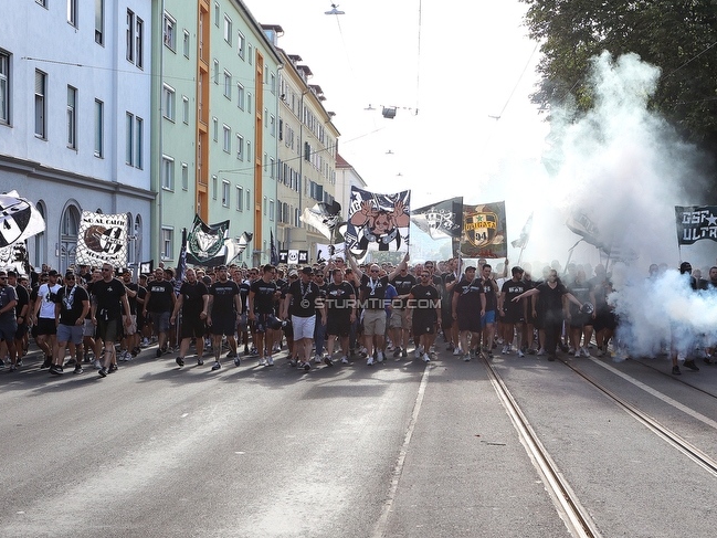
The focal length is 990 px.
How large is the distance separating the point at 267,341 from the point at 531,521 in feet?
36.7

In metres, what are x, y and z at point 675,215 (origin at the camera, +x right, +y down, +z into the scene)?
(7.75, -1.29, 24.17)

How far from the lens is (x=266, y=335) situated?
55.0 feet

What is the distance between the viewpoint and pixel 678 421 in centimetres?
1005

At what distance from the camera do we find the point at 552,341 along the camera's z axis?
57.7ft

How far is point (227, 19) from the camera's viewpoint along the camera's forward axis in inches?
1854

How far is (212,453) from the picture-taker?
8172mm

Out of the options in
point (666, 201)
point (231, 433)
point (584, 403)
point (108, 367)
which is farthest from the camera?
point (666, 201)

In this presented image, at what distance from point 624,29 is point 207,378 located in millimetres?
20202

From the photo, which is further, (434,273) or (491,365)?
(434,273)

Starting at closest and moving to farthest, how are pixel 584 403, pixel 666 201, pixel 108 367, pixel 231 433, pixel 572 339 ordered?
pixel 231 433, pixel 584 403, pixel 108 367, pixel 572 339, pixel 666 201

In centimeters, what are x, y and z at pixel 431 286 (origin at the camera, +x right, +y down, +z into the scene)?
(132, 32, 1795)

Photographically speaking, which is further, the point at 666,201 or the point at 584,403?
the point at 666,201

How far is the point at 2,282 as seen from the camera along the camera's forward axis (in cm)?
1531

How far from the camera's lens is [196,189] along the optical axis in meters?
41.1

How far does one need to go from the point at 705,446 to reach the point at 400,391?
5.03 metres

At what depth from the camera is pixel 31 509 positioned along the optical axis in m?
6.12

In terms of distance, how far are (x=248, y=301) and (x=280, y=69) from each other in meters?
44.6

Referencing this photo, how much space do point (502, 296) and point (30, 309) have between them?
27.7 feet

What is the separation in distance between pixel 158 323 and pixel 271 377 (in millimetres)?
4310

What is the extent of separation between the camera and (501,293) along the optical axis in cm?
1880

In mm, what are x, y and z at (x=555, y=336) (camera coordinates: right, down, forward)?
(3530, 1210, 17718)
